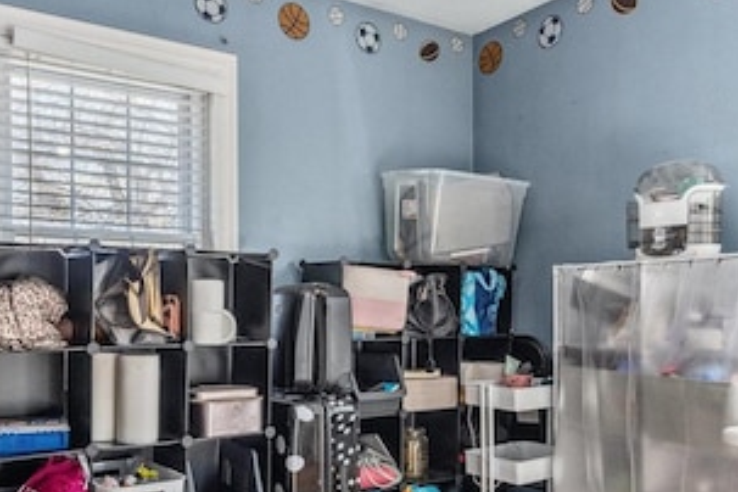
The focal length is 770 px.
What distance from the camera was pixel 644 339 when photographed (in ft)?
9.24

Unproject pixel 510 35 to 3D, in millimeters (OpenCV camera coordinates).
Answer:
(685, -1021, 3975)

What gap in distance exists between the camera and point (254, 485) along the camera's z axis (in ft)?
9.26

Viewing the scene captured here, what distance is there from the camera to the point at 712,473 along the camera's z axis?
2.51 metres

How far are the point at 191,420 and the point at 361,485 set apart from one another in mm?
747

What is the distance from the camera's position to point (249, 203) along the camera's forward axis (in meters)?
3.31

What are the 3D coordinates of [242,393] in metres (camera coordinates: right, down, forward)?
(-0.46, 0.54, 2.76)

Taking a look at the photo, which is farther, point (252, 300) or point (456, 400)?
point (456, 400)

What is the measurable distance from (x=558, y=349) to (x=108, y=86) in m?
2.06

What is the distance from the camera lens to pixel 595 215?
3.51 m

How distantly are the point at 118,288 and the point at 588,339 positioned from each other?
177 cm

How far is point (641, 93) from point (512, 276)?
3.23ft

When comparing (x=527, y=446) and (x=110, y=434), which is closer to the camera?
(x=110, y=434)

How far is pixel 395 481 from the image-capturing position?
122 inches

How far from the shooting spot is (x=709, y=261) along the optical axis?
8.63 feet

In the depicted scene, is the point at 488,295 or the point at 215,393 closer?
the point at 215,393

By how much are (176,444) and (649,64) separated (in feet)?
7.90

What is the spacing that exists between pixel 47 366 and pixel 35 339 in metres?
0.33

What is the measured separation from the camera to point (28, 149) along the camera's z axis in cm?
280

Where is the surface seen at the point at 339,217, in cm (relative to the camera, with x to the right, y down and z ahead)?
(-14, -12, 358)

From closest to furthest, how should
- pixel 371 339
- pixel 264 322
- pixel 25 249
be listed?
pixel 25 249 < pixel 264 322 < pixel 371 339

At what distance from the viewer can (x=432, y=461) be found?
3.57 meters

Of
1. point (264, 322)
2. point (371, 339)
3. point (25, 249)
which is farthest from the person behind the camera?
point (371, 339)
